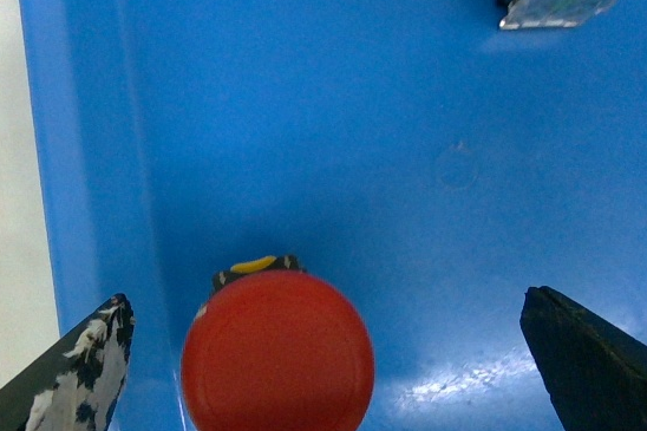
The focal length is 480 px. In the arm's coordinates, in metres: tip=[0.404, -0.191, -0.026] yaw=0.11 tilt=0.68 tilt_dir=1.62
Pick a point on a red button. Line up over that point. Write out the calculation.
Red button: pixel (278, 371)
Spot straight below the gripper: (333, 310)
Offset right in the picture ≈ -0.012 m
Offset up in the picture ≈ -0.011 m
Picture right, in the arm's axes = (cos(yaw), sin(yaw)) = (cos(0.11), sin(0.11)) = (0.994, 0.110)
Picture up, in the arm's axes = (-sin(yaw), cos(yaw)) = (-0.110, 0.994)
Move = offset right × picture right + offset up × picture up = -0.012 × (0.994, 0.110) + (-0.011) × (-0.110, 0.994) = (-0.011, -0.012) m
Target = tip + move = (0.404, -0.191) + (-0.011, -0.012) = (0.393, -0.203) m
Distance to move = √((-0.011)² + (-0.012)²) = 0.016 m
Lined up before the move (within 0.02 m)? 0.016 < 0.02, so yes
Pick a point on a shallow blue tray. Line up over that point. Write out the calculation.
Shallow blue tray: pixel (292, 84)
Spot straight below the gripper: (333, 310)
Offset right in the picture ≈ -0.004 m
Offset up in the picture ≈ 0.079 m
Picture right, in the arm's axes = (cos(yaw), sin(yaw)) = (cos(0.11), sin(0.11)) = (0.994, 0.110)
Picture up, in the arm's axes = (-sin(yaw), cos(yaw)) = (-0.110, 0.994)
Move = offset right × picture right + offset up × picture up = -0.004 × (0.994, 0.110) + 0.079 × (-0.110, 0.994) = (-0.013, 0.078) m
Target = tip + move = (0.404, -0.191) + (-0.013, 0.078) = (0.391, -0.113) m
Distance to move = √((-0.013)² + 0.078²) = 0.079 m
Lined up before the move (within 0.02 m)? 0.079 ≥ 0.02, so no
